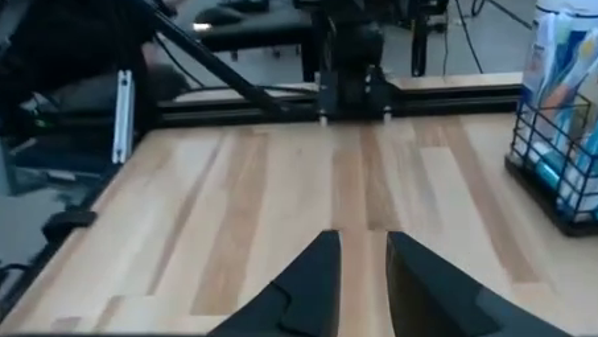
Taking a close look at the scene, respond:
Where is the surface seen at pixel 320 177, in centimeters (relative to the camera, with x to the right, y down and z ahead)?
(3.0, 1.3, 59.3)

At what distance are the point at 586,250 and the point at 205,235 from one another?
41.9 centimetres

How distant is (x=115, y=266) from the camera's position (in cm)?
48.2

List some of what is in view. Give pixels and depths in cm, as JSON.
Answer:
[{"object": "person", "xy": [57, 15], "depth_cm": 73.5}]

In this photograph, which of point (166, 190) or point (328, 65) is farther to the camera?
point (328, 65)

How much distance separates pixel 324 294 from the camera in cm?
7.1

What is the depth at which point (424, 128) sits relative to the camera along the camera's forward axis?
684mm

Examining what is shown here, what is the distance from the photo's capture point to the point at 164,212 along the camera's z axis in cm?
56.1

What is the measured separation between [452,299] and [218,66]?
2.231ft

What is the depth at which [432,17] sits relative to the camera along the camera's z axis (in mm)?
530

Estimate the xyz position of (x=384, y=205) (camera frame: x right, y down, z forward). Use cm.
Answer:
(10.7, 4.6, 52.7)

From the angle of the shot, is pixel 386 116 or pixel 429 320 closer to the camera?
pixel 429 320

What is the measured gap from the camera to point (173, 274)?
1.519 feet

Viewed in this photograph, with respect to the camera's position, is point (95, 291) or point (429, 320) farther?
point (95, 291)

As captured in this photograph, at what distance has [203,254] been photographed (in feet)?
1.59

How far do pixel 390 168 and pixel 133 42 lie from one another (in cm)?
44.8

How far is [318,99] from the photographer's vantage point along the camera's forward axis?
2.490 ft

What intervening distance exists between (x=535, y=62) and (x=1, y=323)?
708mm
